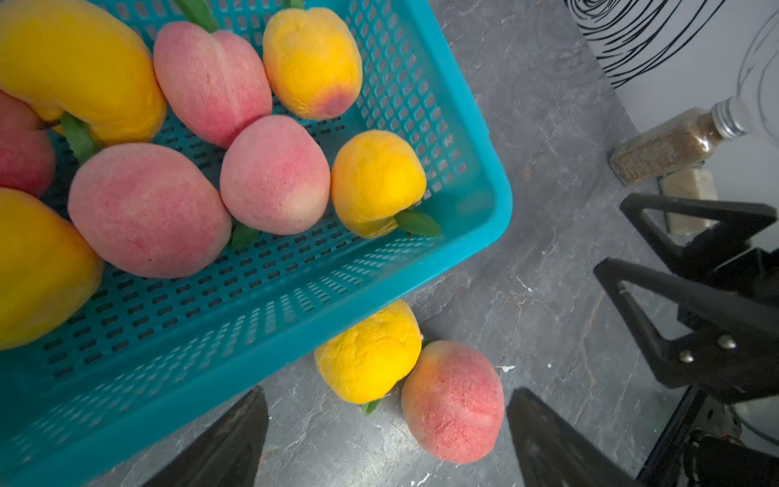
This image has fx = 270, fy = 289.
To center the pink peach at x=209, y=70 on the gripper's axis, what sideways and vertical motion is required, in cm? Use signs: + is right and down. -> -11.1, -10.3
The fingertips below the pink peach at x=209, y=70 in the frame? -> yes
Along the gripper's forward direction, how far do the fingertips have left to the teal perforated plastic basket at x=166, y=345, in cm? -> 8.1
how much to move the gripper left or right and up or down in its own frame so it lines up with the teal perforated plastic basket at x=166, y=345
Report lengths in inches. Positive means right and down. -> -6.2, 2.3
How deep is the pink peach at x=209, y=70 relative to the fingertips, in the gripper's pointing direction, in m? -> 0.136
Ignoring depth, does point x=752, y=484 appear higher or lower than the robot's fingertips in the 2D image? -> lower
